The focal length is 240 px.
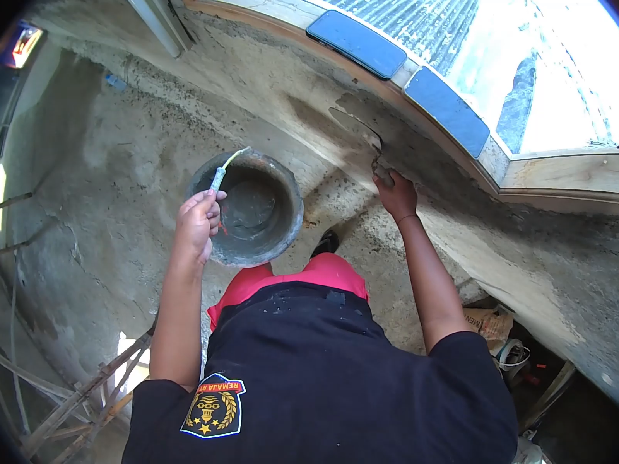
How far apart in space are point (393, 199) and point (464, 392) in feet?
1.365

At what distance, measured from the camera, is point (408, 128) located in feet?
1.242

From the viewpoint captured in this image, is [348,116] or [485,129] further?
[348,116]

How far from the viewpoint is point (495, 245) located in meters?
0.554

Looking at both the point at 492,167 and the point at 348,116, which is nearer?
the point at 492,167

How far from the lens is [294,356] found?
258 millimetres

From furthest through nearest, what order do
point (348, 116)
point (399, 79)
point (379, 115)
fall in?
point (348, 116)
point (379, 115)
point (399, 79)

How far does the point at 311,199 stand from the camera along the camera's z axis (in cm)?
132.8

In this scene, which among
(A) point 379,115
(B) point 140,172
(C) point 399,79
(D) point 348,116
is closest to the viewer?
(C) point 399,79

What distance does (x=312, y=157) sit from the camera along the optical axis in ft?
3.997

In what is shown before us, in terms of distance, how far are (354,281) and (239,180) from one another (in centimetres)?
45.0

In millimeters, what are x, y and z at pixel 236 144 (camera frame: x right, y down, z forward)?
(-411, -495, 1245)

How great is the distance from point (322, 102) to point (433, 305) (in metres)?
0.513

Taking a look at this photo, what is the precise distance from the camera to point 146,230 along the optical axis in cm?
127.9

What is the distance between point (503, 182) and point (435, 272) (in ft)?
0.721

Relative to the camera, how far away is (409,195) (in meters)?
0.517

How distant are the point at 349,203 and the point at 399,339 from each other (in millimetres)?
1020

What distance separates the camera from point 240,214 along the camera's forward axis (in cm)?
71.8

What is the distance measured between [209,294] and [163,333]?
3.878 ft

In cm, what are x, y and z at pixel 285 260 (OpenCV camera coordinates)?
(-13.8, 16.1, 135.7)

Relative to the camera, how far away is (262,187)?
2.342 ft

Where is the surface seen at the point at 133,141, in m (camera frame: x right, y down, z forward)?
(-1.167, -0.603, 1.173)
